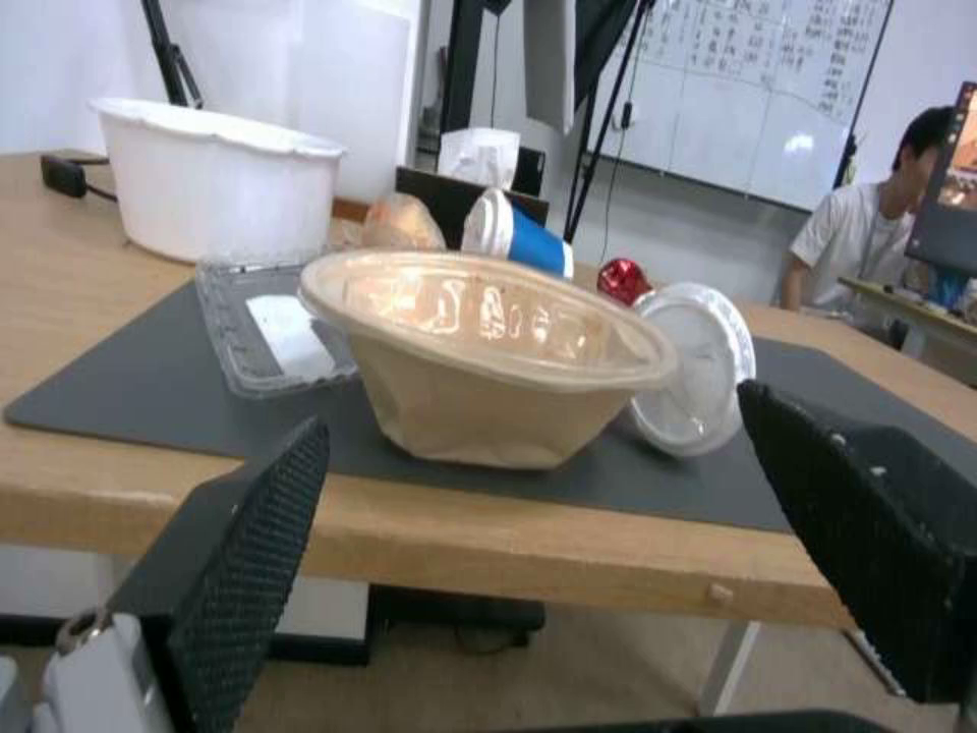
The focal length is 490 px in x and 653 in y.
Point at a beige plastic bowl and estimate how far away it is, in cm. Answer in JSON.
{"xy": [494, 362], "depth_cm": 19.8}
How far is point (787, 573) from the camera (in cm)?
23.7
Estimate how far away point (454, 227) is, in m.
0.69
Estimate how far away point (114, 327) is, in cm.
29.8
